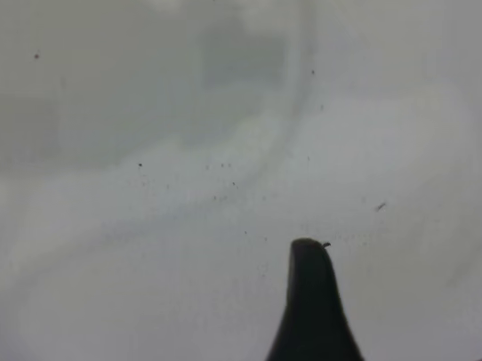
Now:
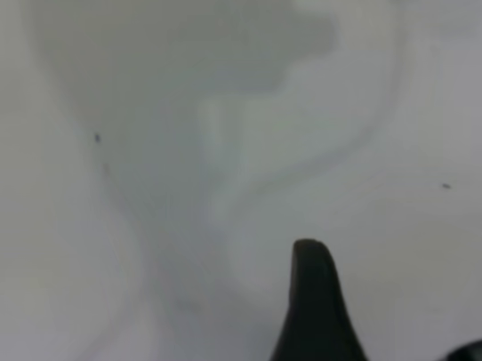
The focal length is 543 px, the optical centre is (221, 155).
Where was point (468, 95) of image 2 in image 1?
[352, 125]
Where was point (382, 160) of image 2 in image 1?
[248, 213]
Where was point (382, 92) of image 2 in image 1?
[248, 125]
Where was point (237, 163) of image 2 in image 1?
[38, 235]
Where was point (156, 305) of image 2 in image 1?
out of view
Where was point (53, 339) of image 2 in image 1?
out of view
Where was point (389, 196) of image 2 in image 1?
[255, 257]
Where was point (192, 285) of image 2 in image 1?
out of view
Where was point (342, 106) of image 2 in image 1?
[194, 144]
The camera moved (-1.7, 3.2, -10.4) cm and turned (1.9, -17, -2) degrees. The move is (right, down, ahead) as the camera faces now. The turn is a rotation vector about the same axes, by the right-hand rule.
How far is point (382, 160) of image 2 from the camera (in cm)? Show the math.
In image 1: (248, 213)
Lens distortion: small
Corrected for the turn = (248, 213) rotated by (-1.9, 17, 2) degrees = (415, 239)
Disparity in y = 239 − 160 = 79 px
Pixels from centre = 239 − 155 = 84 px
Depth = (focal length × move down − pixels from centre × move ahead) / disparity = (543 × 3.2 − 84 × (-10.4)) / 79 = (1737.6 − (-873.6)) / 79 = 2611.2 / 79 = 33.1 cm
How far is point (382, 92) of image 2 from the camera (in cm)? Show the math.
In image 1: (248, 125)
Lens distortion: small
Corrected for the turn = (248, 125) rotated by (-1.9, 17, 2) degrees = (418, 146)
Disparity in y = 146 − 92 = 54 px
Pixels from centre = 146 − 155 = -9 px
Depth = (focal length × move down − pixels from centre × move ahead) / disparity = (543 × 3.2 − (-9) × (-10.4)) / 54 = (1737.6 − 93.6) / 54 = 1644 / 54 = 30.4 cm
